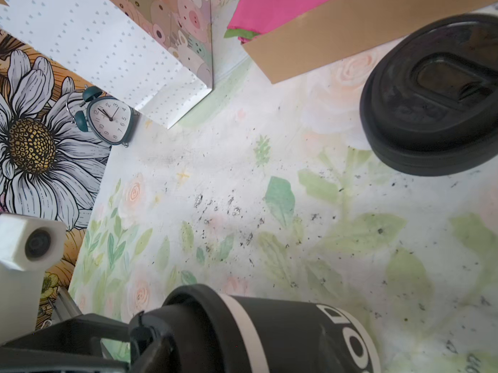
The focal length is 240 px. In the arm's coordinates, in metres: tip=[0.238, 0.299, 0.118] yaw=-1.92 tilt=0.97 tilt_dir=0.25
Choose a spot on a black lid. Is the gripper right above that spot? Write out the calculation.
Black lid: pixel (454, 89)
Spot straight below the gripper: (244, 347)
Offset right in the picture: about 0.087 m
Offset up in the picture: about 0.123 m
Picture right, in the arm's axes = (cos(yaw), sin(yaw)) = (cos(-1.92), sin(-1.92)) = (-0.342, -0.940)
Picture up, in the arm's axes = (-sin(yaw), cos(yaw)) = (0.940, -0.342)
Move = offset right * picture right + offset up * picture up = 0.087 * (-0.342, -0.940) + 0.123 * (0.940, -0.342) = (0.086, -0.124) m
Target = tip + move = (0.238, 0.299) + (0.086, -0.124) = (0.324, 0.175) m
Distance to move = sqrt(0.086^2 + (-0.124)^2) = 0.151 m
Lined up (within 0.02 m)? 0.151 >= 0.02, so no
